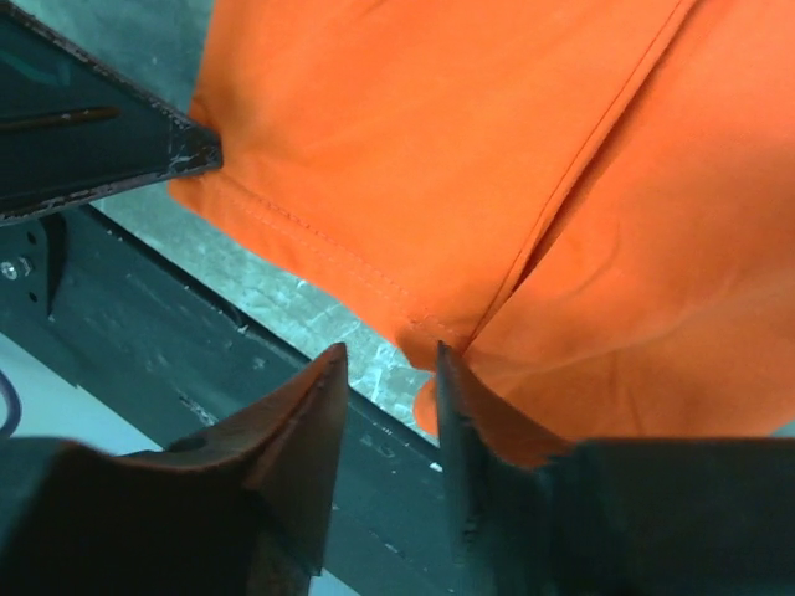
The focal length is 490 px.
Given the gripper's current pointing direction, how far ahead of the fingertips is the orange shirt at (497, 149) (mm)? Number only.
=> 36
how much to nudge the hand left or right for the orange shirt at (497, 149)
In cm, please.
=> right 3.0
